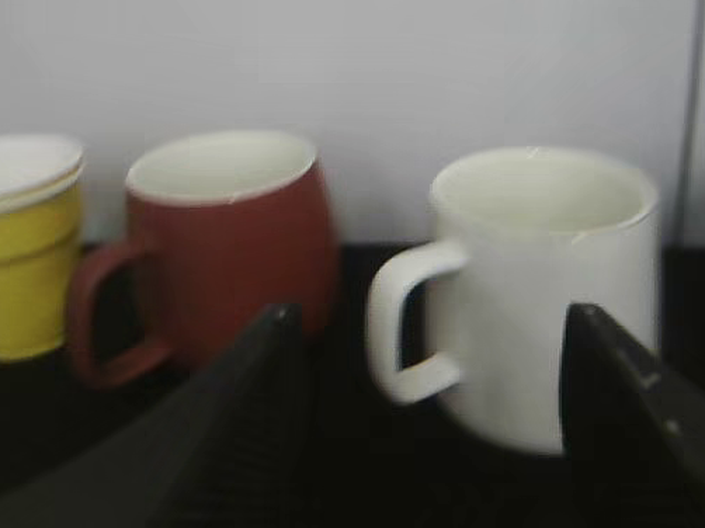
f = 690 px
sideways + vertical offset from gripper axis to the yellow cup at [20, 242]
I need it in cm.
16.6 cm to the left; 5.6 cm down.
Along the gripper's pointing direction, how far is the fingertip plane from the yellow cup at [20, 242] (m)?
Around 0.157 m.
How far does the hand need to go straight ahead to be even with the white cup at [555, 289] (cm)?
Around 9.1 cm.
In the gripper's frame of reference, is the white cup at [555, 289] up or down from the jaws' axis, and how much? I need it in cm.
3.8 cm down.
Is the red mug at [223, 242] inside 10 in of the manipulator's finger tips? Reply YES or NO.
YES.
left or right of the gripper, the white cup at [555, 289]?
Right.
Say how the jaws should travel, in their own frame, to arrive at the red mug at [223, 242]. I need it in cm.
7.6 cm to the left; 4.5 cm down; 13.7 cm forward.
